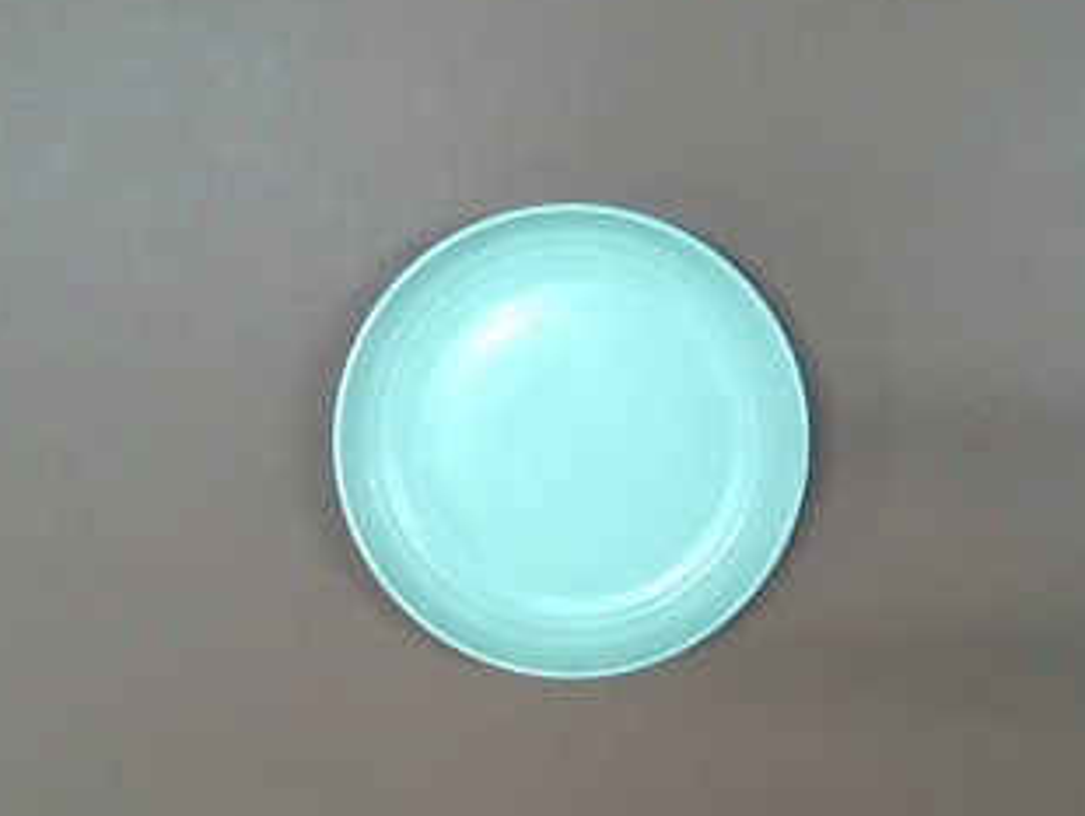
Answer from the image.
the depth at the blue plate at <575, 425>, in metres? 0.585 m
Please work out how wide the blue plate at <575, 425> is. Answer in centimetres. 19.8 cm
